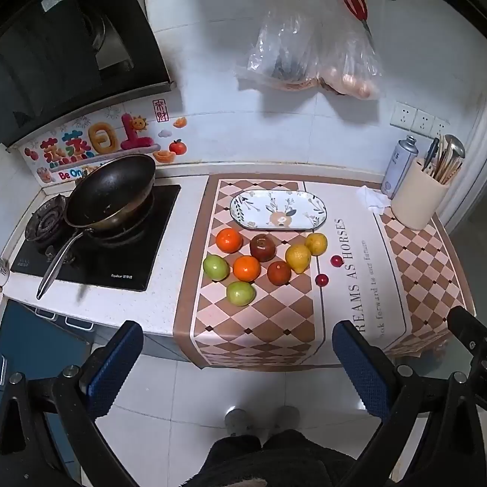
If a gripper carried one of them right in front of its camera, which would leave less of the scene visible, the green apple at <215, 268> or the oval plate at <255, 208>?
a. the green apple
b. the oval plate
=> b.
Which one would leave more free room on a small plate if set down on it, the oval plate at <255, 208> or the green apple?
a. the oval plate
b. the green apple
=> b.
